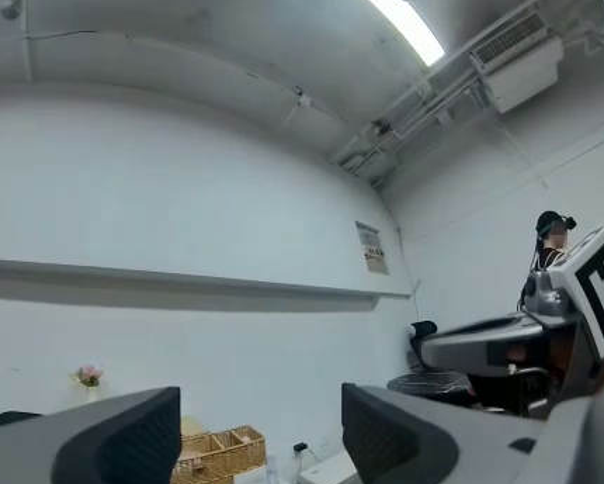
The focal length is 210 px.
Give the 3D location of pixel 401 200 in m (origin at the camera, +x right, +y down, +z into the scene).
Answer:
(1.351, -0.589, 2.895)

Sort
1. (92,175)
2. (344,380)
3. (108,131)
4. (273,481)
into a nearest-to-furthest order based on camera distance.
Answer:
(273,481)
(92,175)
(108,131)
(344,380)

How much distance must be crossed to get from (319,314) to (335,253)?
1.699 ft

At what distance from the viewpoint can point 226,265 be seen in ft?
3.688

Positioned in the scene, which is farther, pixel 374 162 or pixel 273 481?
pixel 374 162

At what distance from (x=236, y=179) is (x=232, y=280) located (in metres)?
0.779

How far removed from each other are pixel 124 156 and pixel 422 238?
3.014 m

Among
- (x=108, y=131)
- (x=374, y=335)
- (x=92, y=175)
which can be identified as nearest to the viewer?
(x=92, y=175)

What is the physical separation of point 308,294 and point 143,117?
6.165 feet

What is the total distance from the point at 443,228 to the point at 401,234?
0.545 meters

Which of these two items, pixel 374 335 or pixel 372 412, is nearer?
pixel 372 412

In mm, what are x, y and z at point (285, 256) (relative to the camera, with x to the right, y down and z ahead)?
(-108, 98, 1435)

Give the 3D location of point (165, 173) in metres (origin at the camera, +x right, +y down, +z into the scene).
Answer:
(-0.828, -0.464, 1.155)

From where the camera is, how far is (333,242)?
6.084 ft

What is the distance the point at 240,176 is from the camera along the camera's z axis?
1542mm

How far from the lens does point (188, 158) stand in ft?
4.354

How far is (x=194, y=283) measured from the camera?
1.109 metres

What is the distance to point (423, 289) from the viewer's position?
7.785 feet

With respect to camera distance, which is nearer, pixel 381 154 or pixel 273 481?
pixel 273 481

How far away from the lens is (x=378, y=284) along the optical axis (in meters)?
2.023

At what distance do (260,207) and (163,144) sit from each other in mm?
827

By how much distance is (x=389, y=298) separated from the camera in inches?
88.85

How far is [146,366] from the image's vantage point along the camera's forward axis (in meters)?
0.734
